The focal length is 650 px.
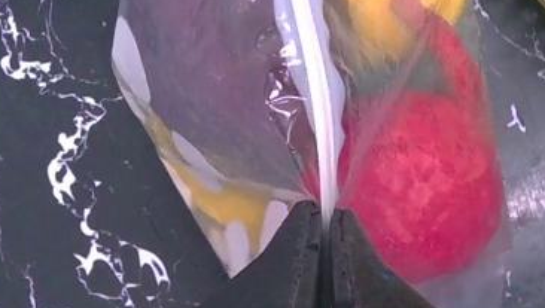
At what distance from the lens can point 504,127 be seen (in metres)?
0.344

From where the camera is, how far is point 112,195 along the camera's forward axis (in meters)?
0.391

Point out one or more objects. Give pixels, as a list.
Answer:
- bag (311,45)

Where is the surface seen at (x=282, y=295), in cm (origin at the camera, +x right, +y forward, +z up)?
(0.2, 9.1, -2.0)

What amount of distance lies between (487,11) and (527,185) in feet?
0.322

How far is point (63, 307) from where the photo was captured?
40.4 cm

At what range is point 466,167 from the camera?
0.630 feet

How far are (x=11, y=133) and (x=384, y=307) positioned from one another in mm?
358

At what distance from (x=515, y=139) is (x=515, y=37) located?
5.5cm

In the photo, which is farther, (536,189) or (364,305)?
(536,189)

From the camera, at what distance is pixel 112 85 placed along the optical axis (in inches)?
15.16

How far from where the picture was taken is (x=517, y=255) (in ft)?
1.144

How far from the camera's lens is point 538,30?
33.5cm

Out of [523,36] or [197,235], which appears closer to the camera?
[523,36]

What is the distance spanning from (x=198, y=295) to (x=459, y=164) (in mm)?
234

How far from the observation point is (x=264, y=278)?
0.098m

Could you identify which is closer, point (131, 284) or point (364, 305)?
point (364, 305)

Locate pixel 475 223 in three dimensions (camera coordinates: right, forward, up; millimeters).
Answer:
(63, 195, -22)
